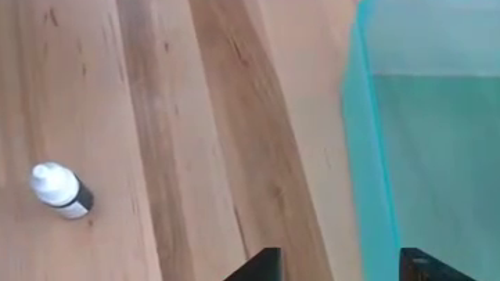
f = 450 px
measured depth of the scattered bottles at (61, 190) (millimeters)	203
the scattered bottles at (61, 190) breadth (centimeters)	2.0
